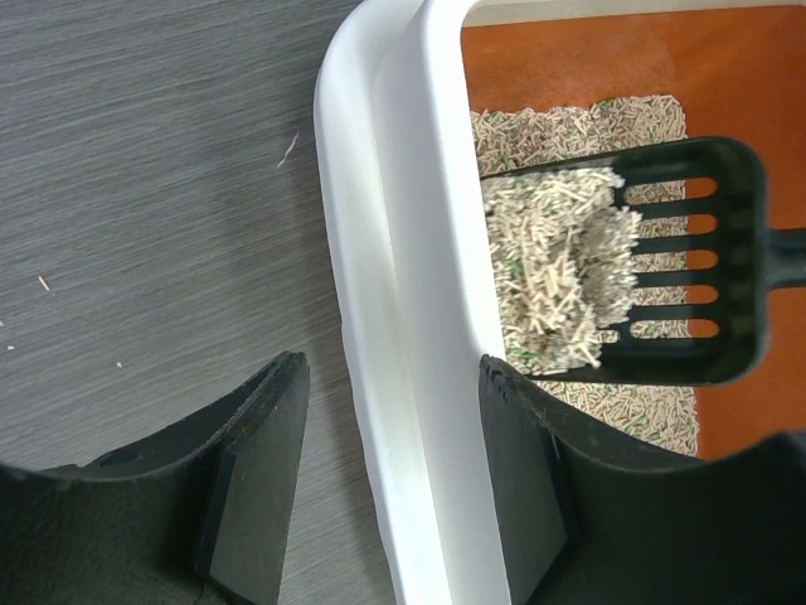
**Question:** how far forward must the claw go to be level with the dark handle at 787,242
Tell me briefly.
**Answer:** About 6 centimeters, forward only.

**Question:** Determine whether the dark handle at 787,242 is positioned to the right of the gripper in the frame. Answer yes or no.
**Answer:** Yes

